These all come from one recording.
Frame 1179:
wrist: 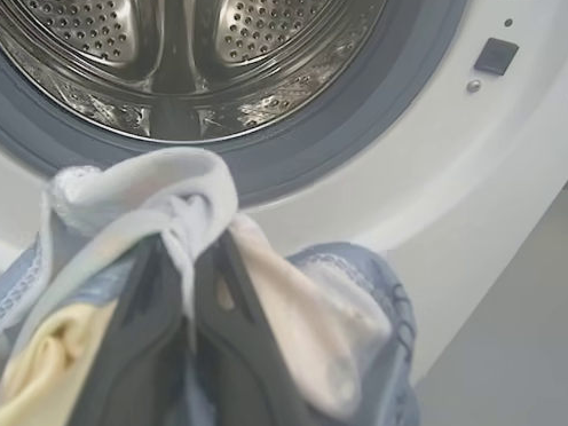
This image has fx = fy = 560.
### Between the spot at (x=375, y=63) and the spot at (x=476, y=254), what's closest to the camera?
The spot at (x=375, y=63)

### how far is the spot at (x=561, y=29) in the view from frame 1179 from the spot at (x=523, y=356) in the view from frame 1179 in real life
~0.620 meters

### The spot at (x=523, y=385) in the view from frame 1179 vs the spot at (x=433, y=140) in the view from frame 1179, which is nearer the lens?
The spot at (x=433, y=140) in the view from frame 1179

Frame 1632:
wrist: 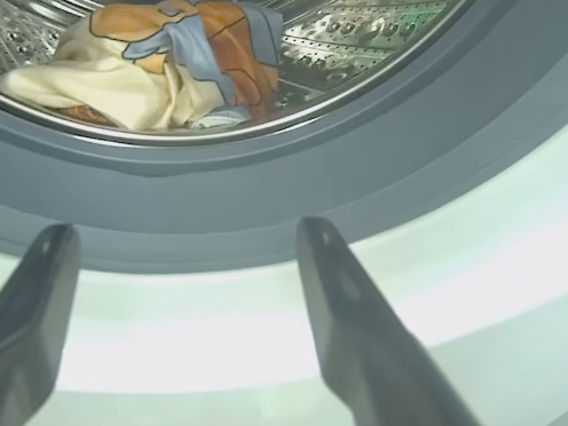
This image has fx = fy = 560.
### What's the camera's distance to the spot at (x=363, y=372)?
~0.078 meters

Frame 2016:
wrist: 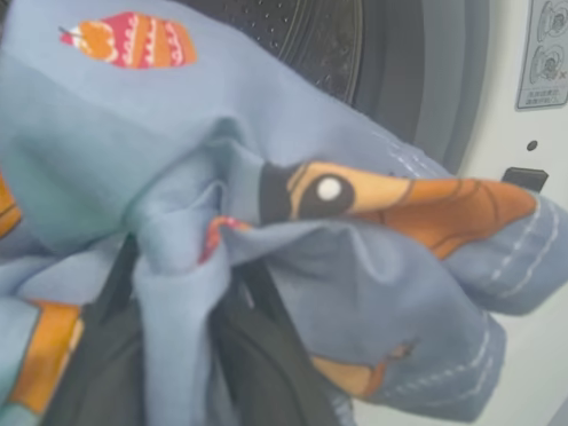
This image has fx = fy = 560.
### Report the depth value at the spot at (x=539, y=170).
~0.263 meters

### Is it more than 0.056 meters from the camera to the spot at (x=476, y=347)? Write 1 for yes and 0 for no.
1

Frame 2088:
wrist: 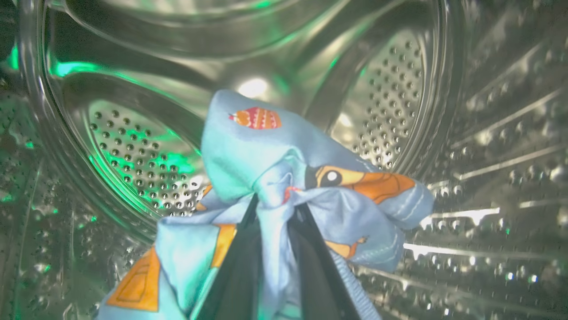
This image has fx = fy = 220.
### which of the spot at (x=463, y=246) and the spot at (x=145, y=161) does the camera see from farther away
The spot at (x=145, y=161)

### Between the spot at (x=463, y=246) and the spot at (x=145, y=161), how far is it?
~0.400 meters

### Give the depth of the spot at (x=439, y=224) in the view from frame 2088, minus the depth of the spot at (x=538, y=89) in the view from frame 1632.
0.061 meters

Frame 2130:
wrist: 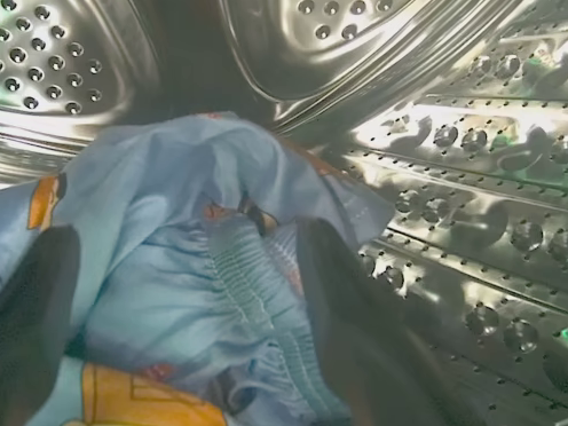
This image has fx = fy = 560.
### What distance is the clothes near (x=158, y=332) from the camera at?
~0.149 meters

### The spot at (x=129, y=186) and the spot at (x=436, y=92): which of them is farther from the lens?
The spot at (x=436, y=92)

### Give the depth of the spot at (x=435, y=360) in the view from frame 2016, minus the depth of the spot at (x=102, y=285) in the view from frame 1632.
-0.153 meters

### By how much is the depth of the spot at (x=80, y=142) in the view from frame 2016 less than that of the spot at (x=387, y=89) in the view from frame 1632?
0.188 meters

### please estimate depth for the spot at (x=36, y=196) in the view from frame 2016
~0.088 meters

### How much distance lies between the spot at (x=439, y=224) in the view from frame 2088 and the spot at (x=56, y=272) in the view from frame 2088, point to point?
~0.424 meters

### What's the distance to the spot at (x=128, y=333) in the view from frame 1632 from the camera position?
~0.287 meters

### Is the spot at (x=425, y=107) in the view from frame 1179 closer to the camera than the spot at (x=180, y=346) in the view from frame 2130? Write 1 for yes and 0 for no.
0

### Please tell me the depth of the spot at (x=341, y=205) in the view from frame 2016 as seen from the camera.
~0.088 meters

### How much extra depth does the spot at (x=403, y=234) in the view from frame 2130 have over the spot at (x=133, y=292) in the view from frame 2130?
~0.161 meters

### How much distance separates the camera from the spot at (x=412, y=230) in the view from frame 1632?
~0.261 meters

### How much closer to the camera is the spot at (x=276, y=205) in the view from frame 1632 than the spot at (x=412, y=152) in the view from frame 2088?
0.057 meters

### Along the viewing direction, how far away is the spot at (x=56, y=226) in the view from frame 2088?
~0.213 meters

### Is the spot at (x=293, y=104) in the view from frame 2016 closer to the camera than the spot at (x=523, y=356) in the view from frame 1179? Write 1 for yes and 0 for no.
1

